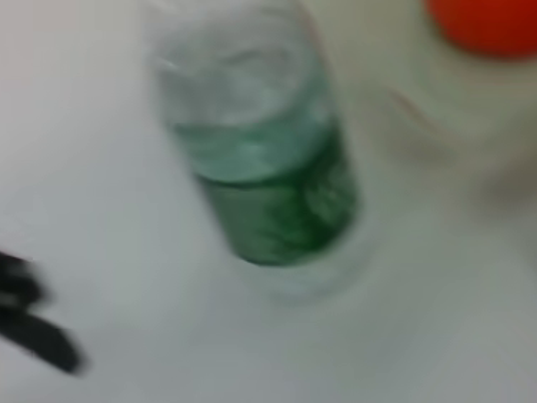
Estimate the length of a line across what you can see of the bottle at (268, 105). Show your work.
Real span ~ 5.7 cm
Edges: (170, 131), (332, 89)
Span in the image = sqrt((332 - 170)**2 + (131 - 89)**2) = 167 px
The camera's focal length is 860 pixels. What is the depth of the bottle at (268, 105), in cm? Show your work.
Distance from the camera = focal length * real span / span in the image = 860 * 5.7 / 167 = 29.4 cm
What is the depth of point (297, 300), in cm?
35.9
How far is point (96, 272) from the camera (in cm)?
39.5
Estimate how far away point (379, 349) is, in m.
0.337
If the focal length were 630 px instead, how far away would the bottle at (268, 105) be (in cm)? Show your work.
Distance from the camera = focal length * real span / span in the image = 630 * 5.7 / 167 = 21.5 cm
